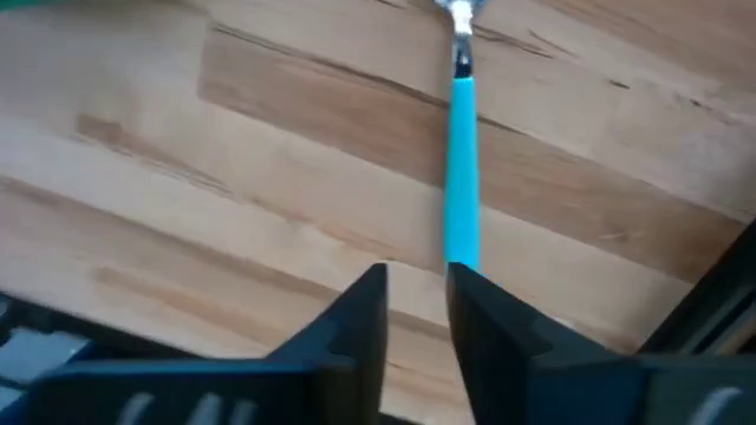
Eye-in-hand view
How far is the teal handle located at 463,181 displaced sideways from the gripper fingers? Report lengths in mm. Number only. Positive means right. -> 32
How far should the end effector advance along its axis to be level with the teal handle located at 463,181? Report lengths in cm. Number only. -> 10.4
